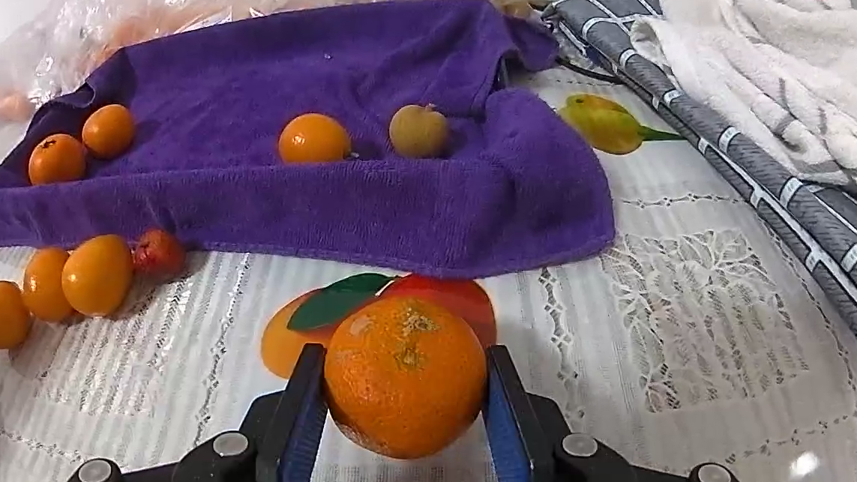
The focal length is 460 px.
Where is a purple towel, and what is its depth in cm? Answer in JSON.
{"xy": [517, 195], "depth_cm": 16.2}
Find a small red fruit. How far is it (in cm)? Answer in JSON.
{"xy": [160, 255], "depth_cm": 17.7}
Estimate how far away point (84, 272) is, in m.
0.160
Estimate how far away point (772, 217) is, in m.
0.164
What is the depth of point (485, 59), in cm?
24.1
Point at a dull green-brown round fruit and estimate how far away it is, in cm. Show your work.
Pixel: (418, 130)
Opposite edges: (388, 131), (448, 131)
Apparent size = 448 − 388 = 60 px
True size ≈ 2.8 cm
Depth = focal length × true size / apparent size = 460 × 2.8 / 60 = 21.5 cm
